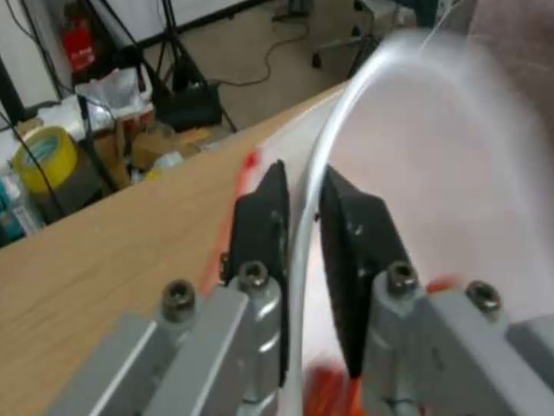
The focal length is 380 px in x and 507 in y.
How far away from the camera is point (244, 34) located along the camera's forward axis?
2652 mm

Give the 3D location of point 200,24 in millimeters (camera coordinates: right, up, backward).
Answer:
(-565, 1015, -2740)

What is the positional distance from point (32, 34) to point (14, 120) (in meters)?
0.45

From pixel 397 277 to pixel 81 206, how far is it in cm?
90.3

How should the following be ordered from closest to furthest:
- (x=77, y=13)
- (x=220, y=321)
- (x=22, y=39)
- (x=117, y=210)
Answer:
(x=220, y=321) < (x=117, y=210) < (x=22, y=39) < (x=77, y=13)

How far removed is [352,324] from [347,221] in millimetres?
22

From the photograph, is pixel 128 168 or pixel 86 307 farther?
pixel 128 168

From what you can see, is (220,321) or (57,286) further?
(57,286)

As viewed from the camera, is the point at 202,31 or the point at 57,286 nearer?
the point at 57,286

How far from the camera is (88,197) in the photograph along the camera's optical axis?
2.842ft

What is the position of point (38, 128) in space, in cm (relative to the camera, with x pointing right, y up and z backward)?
(-63.1, 15.9, -97.1)

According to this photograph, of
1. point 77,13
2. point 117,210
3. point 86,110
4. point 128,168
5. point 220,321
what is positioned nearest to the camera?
point 220,321

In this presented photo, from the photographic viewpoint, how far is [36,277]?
538 mm

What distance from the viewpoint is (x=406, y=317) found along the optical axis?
86 millimetres

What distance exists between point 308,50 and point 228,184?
6.602ft

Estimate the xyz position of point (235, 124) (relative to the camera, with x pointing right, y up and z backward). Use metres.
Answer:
(-0.230, 0.342, -2.054)

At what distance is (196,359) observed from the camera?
7.2 centimetres

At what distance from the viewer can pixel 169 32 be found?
2.22 metres

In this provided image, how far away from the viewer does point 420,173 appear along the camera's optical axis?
19.3cm

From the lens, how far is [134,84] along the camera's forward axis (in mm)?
1695

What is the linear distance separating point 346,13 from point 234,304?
2883 mm

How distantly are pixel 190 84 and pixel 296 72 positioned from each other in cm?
65.0

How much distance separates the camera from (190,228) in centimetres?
56.7
